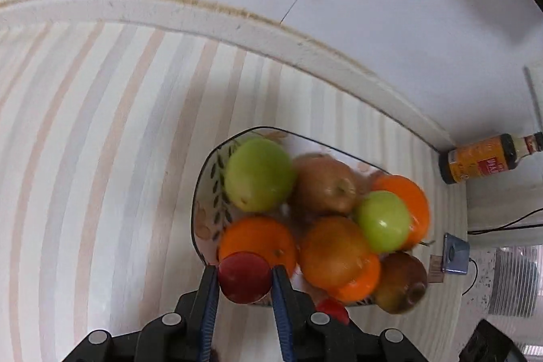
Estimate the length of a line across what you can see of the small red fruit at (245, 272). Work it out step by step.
Real span ≈ 2.6 cm
Endpoints: (245, 251), (245, 304)
Span in the image = 304 - 251 = 53 px
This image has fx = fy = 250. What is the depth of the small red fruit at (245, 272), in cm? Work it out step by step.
Distance = focal length × real span / span in the image = 250 × 2.6 / 53 = 12.3 cm
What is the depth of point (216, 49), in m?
0.24
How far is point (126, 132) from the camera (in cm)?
20.1
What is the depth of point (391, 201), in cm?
17.1
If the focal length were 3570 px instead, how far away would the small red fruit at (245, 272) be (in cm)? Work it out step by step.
Distance = focal length × real span / span in the image = 3570 × 2.6 / 53 = 175.1 cm
